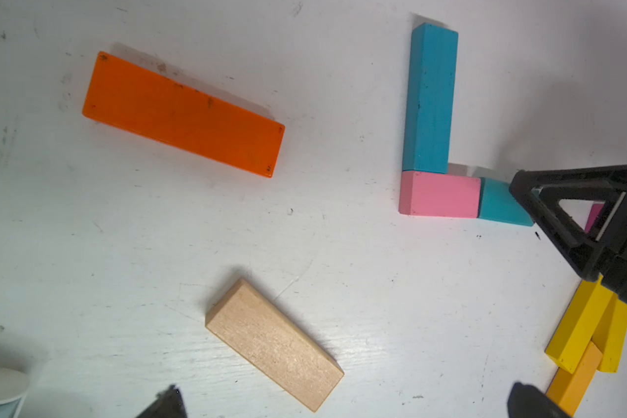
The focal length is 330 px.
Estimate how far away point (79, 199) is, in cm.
16.4
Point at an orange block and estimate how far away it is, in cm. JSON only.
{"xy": [135, 101], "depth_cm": 15.8}
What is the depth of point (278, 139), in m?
0.18
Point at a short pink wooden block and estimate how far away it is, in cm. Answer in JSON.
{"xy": [444, 196], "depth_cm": 23.3}
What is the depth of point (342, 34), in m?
0.21
